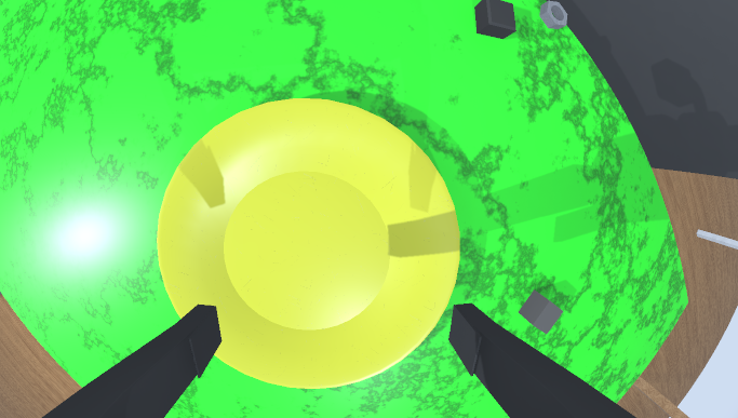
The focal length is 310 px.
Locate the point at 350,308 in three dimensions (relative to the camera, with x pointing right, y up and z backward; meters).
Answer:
(-0.011, -0.063, -0.190)

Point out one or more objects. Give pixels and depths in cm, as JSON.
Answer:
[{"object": "block", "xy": [540, 311], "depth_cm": 19.3}, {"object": "nut", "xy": [557, 12], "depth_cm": 17.4}, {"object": "plate", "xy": [310, 242], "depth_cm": 18.0}]

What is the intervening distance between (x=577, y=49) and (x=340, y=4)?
0.183 metres

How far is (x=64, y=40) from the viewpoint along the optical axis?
13.1cm

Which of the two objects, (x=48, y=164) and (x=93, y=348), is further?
(x=93, y=348)

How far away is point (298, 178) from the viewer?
172 millimetres

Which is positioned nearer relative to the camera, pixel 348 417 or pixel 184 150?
pixel 184 150

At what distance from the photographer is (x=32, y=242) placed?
0.153m

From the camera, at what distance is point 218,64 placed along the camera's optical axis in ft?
0.518

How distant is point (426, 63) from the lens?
17.4cm

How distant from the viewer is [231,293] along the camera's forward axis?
177 millimetres

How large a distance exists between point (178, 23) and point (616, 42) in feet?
1.912

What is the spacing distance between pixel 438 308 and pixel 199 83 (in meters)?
0.200

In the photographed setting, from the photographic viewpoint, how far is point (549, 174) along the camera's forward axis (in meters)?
0.197

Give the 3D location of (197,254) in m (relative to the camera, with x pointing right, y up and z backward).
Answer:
(-0.102, -0.028, -0.165)

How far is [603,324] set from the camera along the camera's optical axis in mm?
235

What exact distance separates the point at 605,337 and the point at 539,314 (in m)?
0.144
